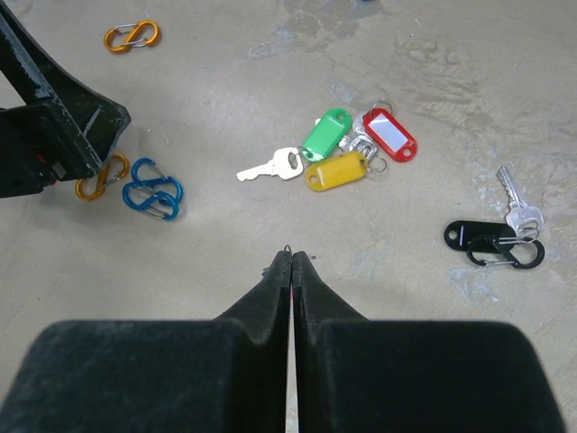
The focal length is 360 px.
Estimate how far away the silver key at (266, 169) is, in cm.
28.4
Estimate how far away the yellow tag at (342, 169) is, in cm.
27.6
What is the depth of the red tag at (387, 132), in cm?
27.0
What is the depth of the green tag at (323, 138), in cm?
28.9
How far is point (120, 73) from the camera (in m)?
0.311
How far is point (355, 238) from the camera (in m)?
0.267
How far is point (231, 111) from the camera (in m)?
0.293
